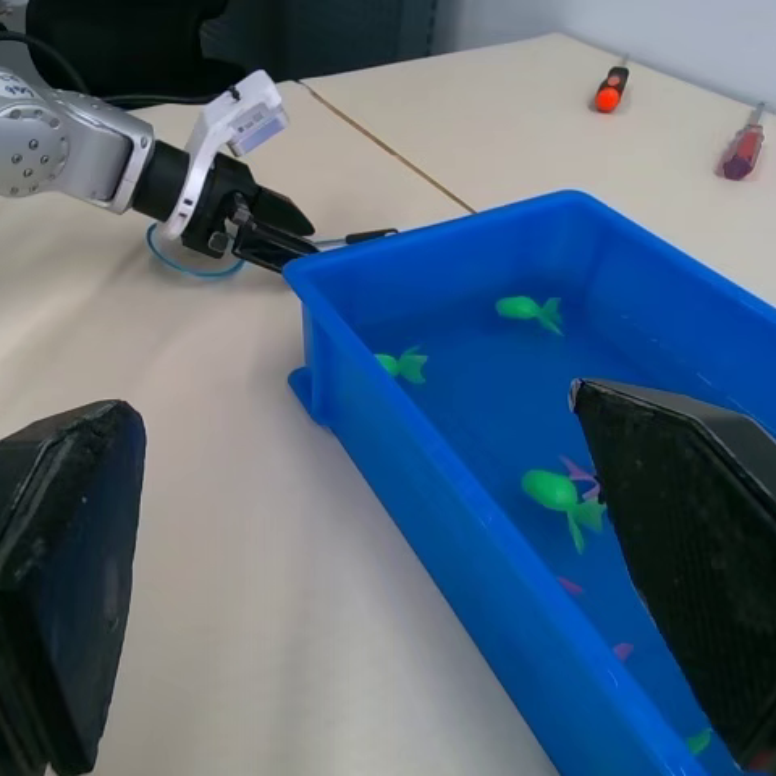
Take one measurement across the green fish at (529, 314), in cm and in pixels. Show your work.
Physical size ≈ 3.7 cm
Endpoints: (499, 313), (561, 316)
Apparent size = √((561 − 499)² + (316 − 313)²) = 62 px
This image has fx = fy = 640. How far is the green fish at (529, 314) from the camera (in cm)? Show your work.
Depth = focal length × physical size / apparent size = 640 × 3.7 / 62 = 38.2 cm
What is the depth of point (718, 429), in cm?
7.0
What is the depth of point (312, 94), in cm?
71.5
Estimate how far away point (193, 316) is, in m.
0.411
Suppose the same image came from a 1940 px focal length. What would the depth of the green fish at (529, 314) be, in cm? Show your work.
Depth = focal length × physical size / apparent size = 1940 × 3.7 / 62 = 115.8 cm
